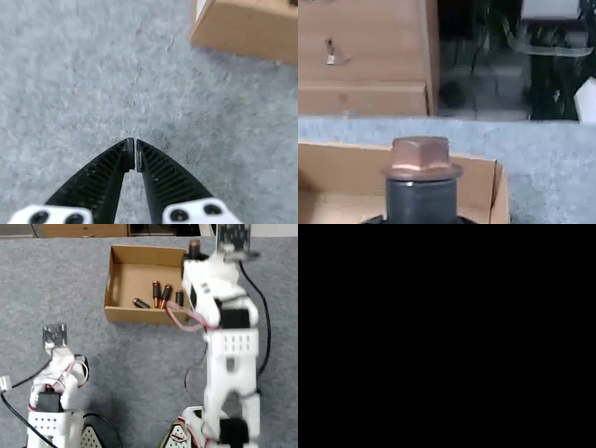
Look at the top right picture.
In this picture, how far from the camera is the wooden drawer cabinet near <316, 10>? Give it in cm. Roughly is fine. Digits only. 103
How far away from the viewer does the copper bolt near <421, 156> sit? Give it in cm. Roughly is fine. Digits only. 12
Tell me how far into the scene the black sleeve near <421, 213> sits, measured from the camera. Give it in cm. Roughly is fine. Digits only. 12
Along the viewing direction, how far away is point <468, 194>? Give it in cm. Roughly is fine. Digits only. 39
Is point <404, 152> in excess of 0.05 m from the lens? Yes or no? Yes.
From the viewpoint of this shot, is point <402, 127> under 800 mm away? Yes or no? Yes.
